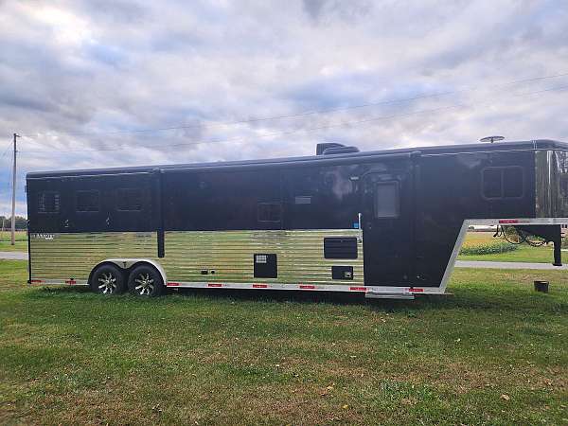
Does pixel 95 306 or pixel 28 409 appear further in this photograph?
pixel 95 306

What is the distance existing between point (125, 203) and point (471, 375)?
7.71 metres

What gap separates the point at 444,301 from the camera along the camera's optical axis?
29.0ft

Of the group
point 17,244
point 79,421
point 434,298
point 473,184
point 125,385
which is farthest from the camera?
point 17,244

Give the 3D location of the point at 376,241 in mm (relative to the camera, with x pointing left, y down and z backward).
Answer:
(-1790, 560, -8117)

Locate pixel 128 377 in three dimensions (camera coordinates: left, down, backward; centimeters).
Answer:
(181, 191, -486)

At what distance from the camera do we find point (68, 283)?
9766mm

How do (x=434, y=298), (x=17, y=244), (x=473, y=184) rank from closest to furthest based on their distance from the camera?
(x=473, y=184) < (x=434, y=298) < (x=17, y=244)

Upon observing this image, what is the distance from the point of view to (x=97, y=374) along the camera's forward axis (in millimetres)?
4957

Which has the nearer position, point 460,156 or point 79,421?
point 79,421

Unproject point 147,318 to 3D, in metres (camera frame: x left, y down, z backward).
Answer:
(2.45, 1.89, -7.49)

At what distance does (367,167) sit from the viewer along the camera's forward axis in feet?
26.9

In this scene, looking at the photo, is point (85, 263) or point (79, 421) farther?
point (85, 263)

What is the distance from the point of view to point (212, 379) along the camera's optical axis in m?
4.77

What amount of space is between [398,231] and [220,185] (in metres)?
3.86

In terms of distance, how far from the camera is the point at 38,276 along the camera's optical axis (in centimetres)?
986

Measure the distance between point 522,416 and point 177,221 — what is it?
23.9 ft

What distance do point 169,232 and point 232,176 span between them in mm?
1892

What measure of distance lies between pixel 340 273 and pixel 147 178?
4784 mm

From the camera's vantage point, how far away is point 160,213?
30.6 feet

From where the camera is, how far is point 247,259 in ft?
29.0

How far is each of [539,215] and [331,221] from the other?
3683 mm

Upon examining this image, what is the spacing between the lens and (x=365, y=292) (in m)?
8.27
